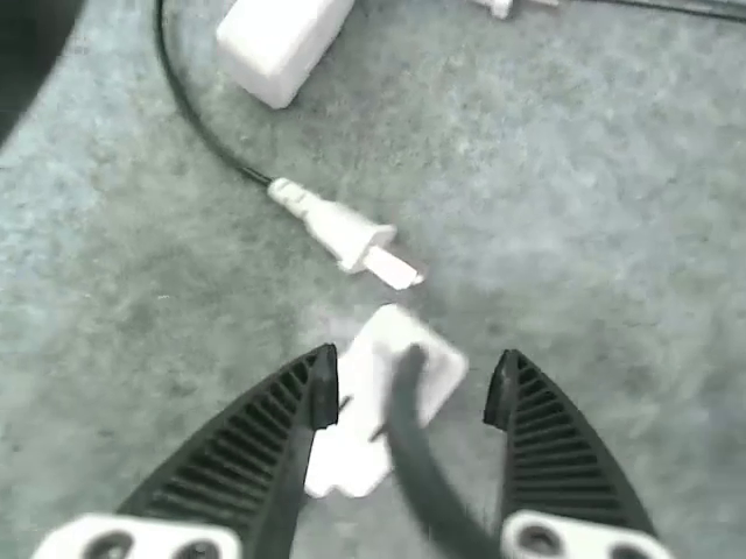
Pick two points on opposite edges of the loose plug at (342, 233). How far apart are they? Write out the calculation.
Physical size ≈ 1.6 cm
Edges: (333, 254), (353, 210)
Size in the image = √((353 - 333)² + (254 - 210)²) = 48 px
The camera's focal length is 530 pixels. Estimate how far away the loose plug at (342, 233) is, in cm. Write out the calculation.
Distance = focal length × physical size / size in the image = 530 × 1.6 / 48 = 17.7 cm
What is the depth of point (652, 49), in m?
0.171
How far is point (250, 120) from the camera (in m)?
0.187
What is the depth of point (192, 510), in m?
0.080
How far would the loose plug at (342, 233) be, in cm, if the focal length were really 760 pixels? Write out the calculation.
Distance = focal length × physical size / size in the image = 760 × 1.6 / 48 = 25.3 cm
